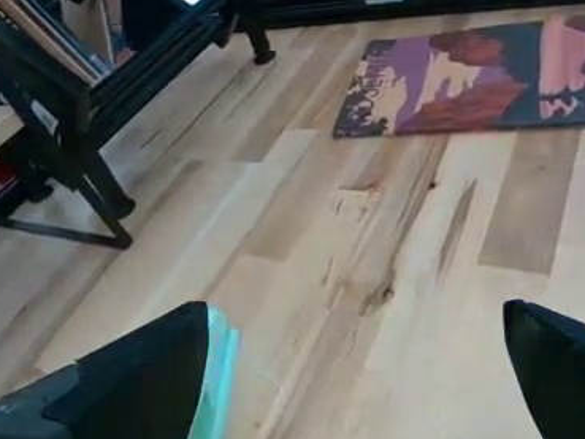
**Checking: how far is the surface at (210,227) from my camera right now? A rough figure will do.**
442mm

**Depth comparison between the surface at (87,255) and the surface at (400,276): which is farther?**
the surface at (87,255)

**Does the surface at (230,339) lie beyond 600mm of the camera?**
no

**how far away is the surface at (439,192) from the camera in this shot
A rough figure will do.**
388mm

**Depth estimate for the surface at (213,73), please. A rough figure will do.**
665mm

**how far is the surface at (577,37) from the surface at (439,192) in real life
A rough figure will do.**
237mm

